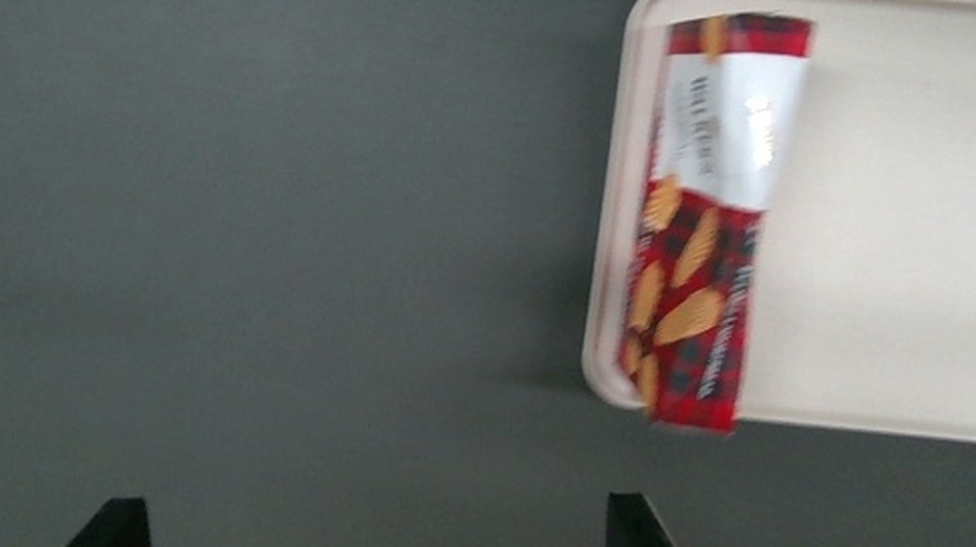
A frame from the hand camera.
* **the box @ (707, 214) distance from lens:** 39.2 cm.
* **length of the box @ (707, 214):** 21.0 cm.
